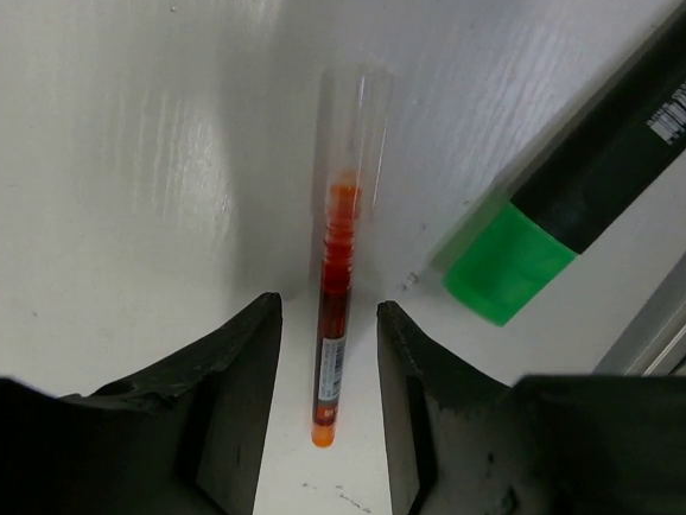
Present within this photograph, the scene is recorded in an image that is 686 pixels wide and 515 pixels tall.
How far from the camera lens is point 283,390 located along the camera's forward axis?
0.179 meters

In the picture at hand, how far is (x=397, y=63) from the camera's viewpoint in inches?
4.66

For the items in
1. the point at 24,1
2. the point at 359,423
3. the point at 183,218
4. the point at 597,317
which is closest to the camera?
the point at 24,1

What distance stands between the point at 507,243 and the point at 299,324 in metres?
0.074

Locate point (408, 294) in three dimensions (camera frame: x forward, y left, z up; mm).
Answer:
(156, -22, -12)

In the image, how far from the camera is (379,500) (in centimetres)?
21.9

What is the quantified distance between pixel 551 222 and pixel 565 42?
4.6 cm

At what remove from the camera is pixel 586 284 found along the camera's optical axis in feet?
0.510

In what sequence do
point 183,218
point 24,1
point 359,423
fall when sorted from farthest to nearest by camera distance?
point 359,423 → point 183,218 → point 24,1

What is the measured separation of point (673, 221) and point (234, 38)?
140 millimetres

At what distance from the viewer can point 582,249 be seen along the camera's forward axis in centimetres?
13.1

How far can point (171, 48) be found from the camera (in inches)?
4.54

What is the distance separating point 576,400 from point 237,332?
8.6 centimetres

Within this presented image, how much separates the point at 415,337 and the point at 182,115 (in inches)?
3.30

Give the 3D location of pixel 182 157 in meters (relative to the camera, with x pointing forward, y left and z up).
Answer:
(0.130, 0.045, 0.028)

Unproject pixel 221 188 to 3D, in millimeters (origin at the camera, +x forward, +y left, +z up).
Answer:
(135, 35, 20)

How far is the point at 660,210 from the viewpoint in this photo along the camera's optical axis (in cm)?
14.1

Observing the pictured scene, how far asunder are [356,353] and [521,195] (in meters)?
0.080

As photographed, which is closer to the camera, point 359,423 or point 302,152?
point 302,152

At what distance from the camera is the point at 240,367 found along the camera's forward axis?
3.83 inches

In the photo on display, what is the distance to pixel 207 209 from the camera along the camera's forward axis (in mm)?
139

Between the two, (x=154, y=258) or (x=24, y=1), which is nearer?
(x=24, y=1)

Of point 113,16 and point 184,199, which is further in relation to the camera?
point 184,199
